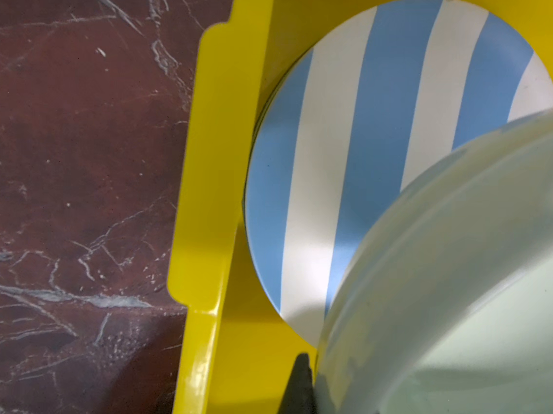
Distance (the surface at <407, 44>, the surface at <176, 89>) - 131 mm
lens-to-surface at <349, 192> distance - 179 mm
estimated depth of the surface at <407, 44> - 157 mm
camera range to the surface at <342, 98> - 162 mm
